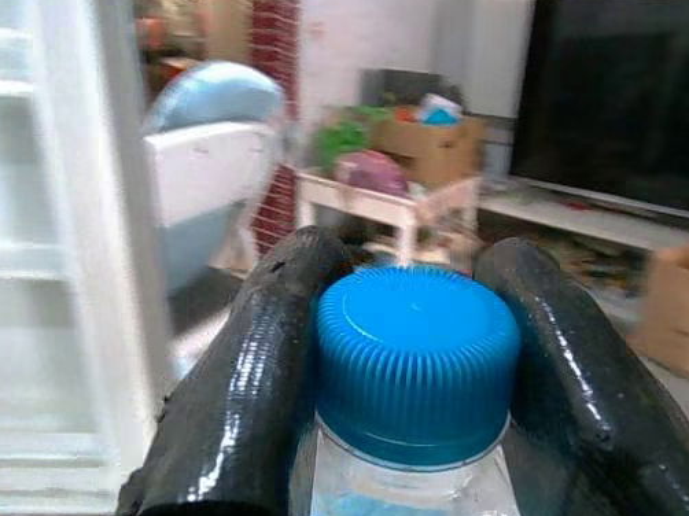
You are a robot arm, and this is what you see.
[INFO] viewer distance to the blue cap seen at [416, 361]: 67 mm
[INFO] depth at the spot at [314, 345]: 74 mm
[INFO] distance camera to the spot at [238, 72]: 933 mm
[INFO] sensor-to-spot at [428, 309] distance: 77 mm
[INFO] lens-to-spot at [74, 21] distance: 546 mm
